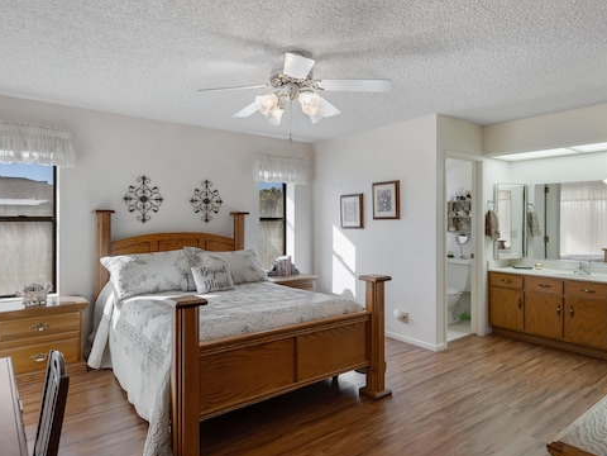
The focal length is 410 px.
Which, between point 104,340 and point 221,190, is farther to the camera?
point 221,190

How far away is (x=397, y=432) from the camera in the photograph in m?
2.57

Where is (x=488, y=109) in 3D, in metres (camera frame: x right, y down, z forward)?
(1.78, -1.14, 3.97)

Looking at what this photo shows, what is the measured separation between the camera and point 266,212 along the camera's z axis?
531 cm

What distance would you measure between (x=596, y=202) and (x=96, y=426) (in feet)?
16.9

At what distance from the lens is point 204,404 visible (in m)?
2.29

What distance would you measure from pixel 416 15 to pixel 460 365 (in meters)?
3.02

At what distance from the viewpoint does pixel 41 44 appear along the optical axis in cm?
243

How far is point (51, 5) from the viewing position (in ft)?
6.50

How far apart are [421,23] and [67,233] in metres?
3.43

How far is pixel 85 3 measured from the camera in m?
1.96

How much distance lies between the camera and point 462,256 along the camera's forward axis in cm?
540

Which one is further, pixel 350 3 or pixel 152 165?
pixel 152 165

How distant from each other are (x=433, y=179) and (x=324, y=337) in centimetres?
216

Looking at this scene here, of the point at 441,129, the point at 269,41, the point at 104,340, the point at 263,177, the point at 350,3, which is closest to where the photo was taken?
the point at 350,3

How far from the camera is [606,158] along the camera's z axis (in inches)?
174

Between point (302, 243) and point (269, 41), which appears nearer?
point (269, 41)

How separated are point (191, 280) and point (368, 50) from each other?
2491mm

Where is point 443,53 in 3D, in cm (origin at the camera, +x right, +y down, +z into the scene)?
(89, -112, 263)

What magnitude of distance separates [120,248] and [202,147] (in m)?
1.46

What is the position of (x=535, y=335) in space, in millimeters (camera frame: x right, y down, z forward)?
(2482, 1145, 4431)

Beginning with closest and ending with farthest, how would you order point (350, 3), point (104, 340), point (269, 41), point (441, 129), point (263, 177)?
point (350, 3) < point (269, 41) < point (104, 340) < point (441, 129) < point (263, 177)

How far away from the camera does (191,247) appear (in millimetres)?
4183
